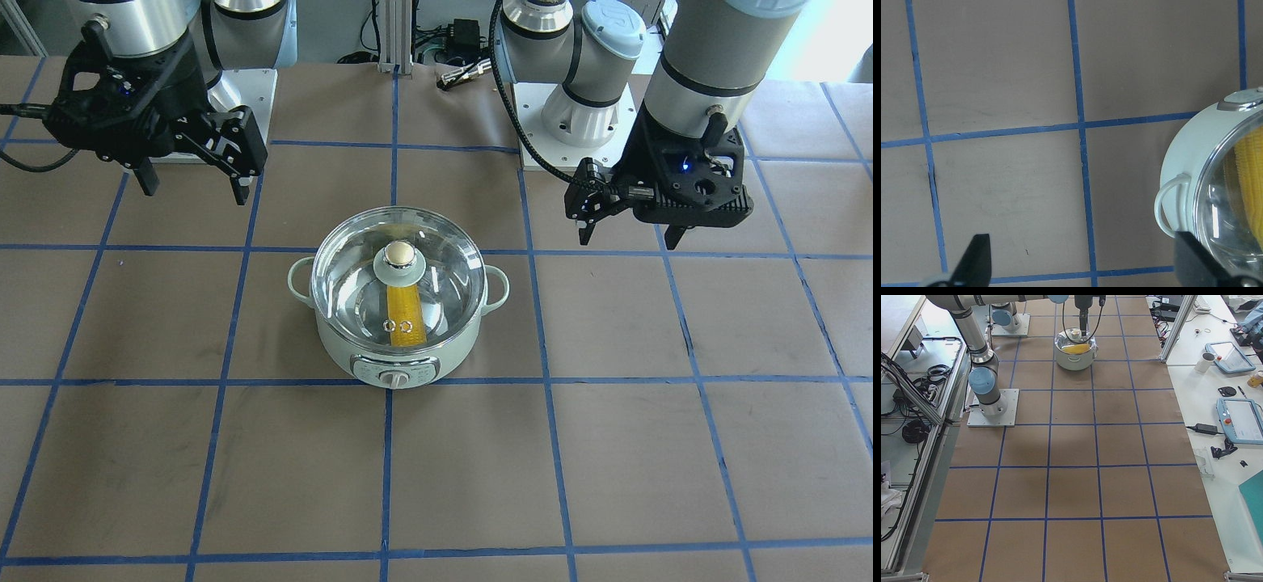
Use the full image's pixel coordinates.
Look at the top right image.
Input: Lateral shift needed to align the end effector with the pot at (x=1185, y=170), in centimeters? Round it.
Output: 14 to the right
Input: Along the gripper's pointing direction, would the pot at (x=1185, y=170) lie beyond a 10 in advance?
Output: no
